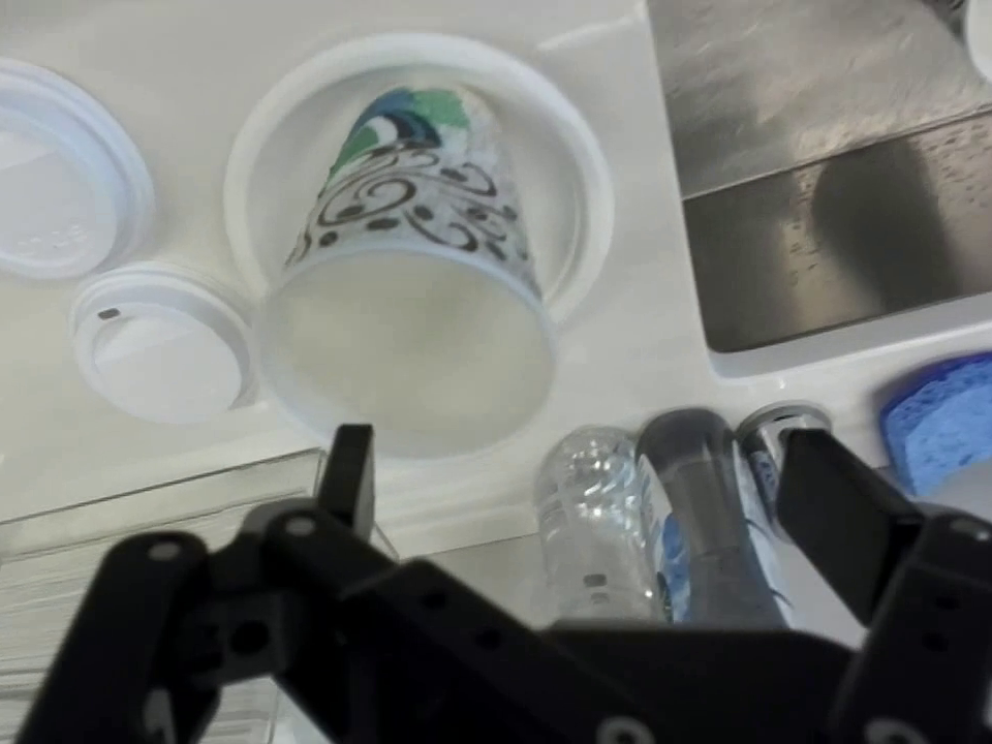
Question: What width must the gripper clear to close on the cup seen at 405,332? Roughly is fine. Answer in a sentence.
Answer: That'd be about 0.07 m.

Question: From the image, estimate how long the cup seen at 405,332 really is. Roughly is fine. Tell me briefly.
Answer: 0.11 m or so.

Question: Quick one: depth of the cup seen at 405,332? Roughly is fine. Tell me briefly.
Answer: Approximately 0.20 m.

